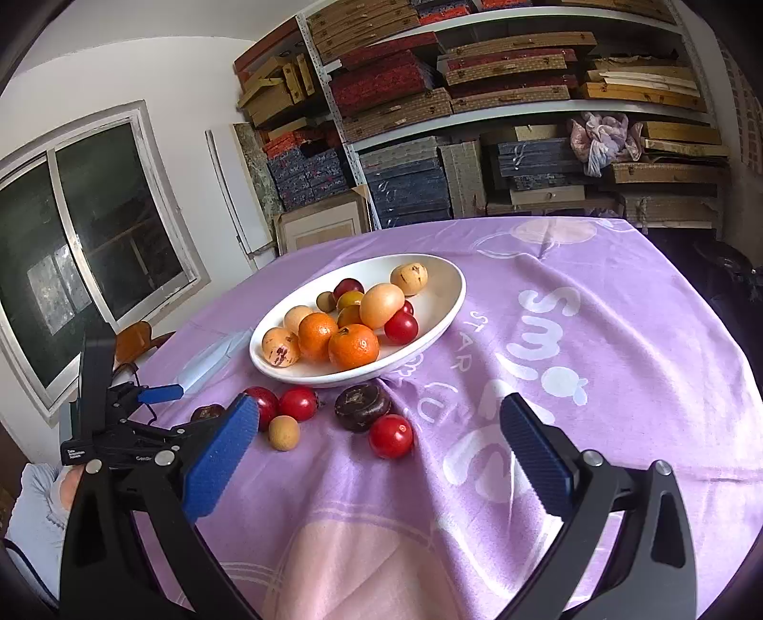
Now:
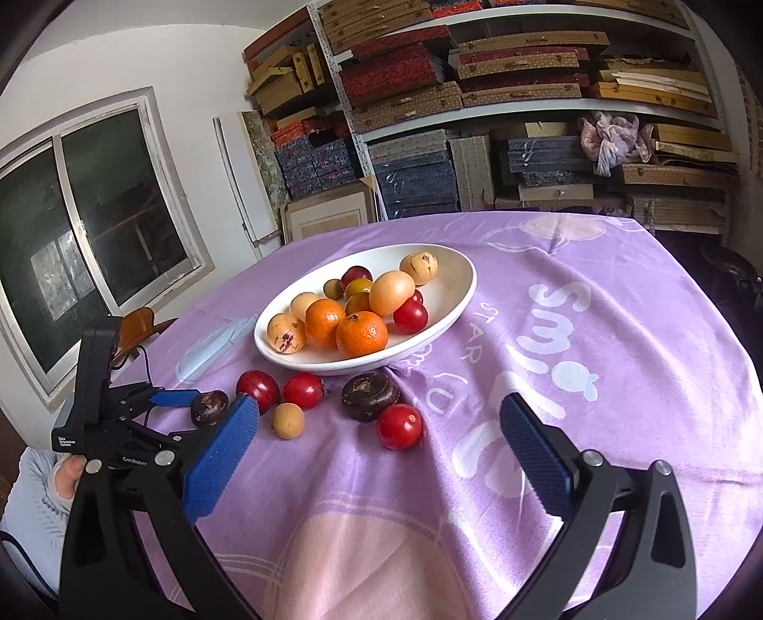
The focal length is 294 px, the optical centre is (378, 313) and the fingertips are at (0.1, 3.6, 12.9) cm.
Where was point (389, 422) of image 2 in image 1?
[380, 433]
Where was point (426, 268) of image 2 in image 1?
[415, 278]
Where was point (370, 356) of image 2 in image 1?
[362, 368]
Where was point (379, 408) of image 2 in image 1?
[371, 419]
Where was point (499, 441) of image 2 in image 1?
[489, 448]
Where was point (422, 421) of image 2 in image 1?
[412, 430]
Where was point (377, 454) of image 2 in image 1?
[370, 463]
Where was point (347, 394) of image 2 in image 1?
[340, 406]
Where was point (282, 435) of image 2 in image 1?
[278, 447]
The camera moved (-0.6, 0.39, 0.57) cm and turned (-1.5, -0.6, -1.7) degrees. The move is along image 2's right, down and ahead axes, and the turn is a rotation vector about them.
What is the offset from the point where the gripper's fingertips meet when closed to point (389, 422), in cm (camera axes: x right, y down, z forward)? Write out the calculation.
Same point in image 1: (380, 433)
Lens distortion: small
With the camera's turn undone = (380, 433) rotated by (1.5, 0.6, 1.7) degrees = (380, 424)
Disparity in x = 380 − 389 = -9 px, too small to triangulate
Depth by eye ≈ 17.4 cm
Right of the camera ≈ 0.7 cm
Down from the camera ≈ 6.8 cm
From the fingertips = (right, down, depth) − fingertips = (0.7, 6.8, 17.4) − (0.1, 3.6, 12.9) = (0.6, 3.2, 4.5) cm
Between the fingers? no
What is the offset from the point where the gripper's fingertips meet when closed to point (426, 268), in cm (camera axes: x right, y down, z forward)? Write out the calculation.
Same point in image 1: (415, 278)
Lens distortion: small
With the camera's turn undone = (415, 278) rotated by (1.5, 0.6, 1.7) degrees = (419, 271)
Disparity in x = 419 − 426 = -7 px, too small to triangulate
Depth by eye ≈ 33.2 cm
Right of the camera = (x − centre x) × depth / focal length = (426 − 378) × 33.2 / 294 = 5.4 cm
Down from the camera = (y − centre y) × depth / focal length = (268 − 313) × 33.2 / 294 = -5.1 cm
From the fingertips = (right, down, depth) − fingertips = (5.4, -5.1, 33.2) − (0.1, 3.6, 12.9) = (5.3, -8.7, 20.3) cm
Between the fingers? no
